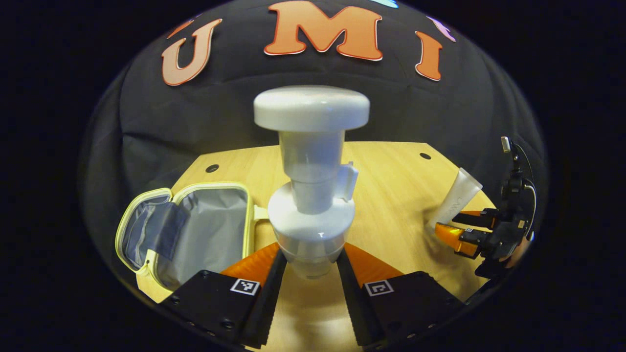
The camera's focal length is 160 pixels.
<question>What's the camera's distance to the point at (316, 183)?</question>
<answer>6.8 centimeters.</answer>
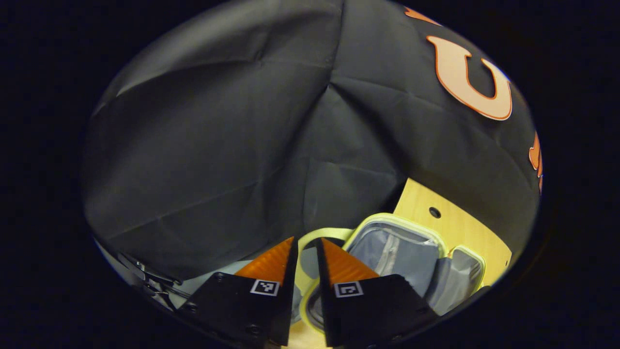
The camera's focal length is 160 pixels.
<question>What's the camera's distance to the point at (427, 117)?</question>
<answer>33.7 centimeters.</answer>
